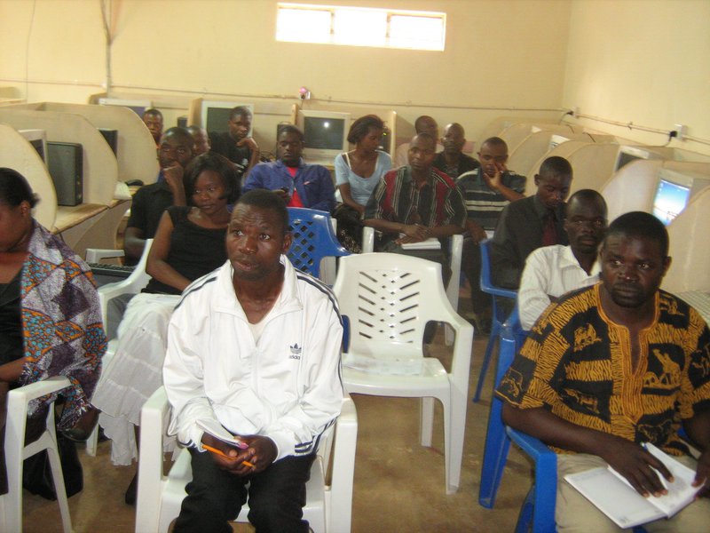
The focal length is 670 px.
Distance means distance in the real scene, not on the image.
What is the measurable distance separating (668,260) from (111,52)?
6.31 m

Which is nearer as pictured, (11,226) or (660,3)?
(11,226)

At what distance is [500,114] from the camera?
22.4 ft

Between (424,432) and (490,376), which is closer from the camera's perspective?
(424,432)

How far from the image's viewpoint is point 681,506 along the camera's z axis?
136cm

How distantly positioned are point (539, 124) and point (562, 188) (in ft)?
10.7

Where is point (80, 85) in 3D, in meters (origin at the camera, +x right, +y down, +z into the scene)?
(-2.73, -1.80, 6.70)

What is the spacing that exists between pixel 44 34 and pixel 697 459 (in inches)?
273

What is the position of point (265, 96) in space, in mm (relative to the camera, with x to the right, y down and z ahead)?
(-885, -1687, 6676)

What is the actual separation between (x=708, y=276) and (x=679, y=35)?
8.10ft

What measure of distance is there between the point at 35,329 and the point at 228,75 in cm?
538

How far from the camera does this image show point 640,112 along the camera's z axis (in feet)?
15.9

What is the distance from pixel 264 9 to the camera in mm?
6555

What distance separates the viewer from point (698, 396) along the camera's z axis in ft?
5.04

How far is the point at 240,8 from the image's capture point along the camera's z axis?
21.5ft

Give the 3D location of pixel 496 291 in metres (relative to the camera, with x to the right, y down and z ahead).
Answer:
(0.56, 0.10, 2.64)

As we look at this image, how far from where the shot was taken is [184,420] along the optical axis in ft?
4.99

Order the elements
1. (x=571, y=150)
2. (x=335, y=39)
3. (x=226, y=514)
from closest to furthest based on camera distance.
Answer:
1. (x=226, y=514)
2. (x=571, y=150)
3. (x=335, y=39)

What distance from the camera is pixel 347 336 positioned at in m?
2.80

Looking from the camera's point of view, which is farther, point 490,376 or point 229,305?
point 490,376

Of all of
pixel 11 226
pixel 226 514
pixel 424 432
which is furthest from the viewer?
pixel 424 432

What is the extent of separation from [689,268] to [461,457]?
3.61 ft

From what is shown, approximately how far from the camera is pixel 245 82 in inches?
264
